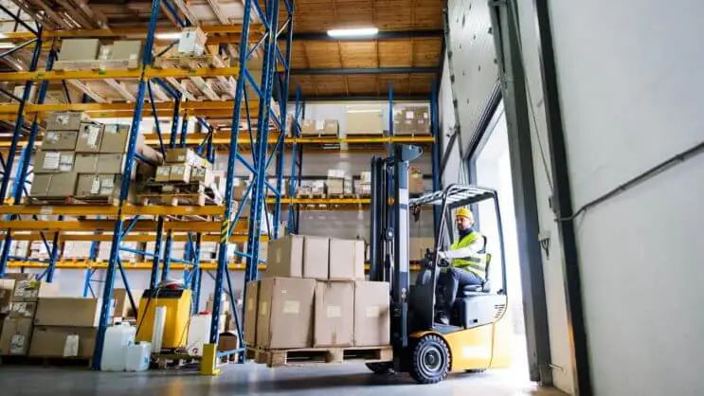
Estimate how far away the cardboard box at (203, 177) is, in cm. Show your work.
Edge pixels: (190, 176), (214, 176)
True size ~ 38.0 cm
Size in pixels = 214 - 190 = 24 px
Focal length ~ 410 px
Depth = focal length * true size / size in pixels = 410 * 38.0 / 24 = 649.2 cm
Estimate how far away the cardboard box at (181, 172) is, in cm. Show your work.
Edge pixels: (169, 172), (190, 172)
True size ~ 32.4 cm
Size in pixels = 190 - 169 = 21 px
Depth = focal length * true size / size in pixels = 410 * 32.4 / 21 = 632.6 cm
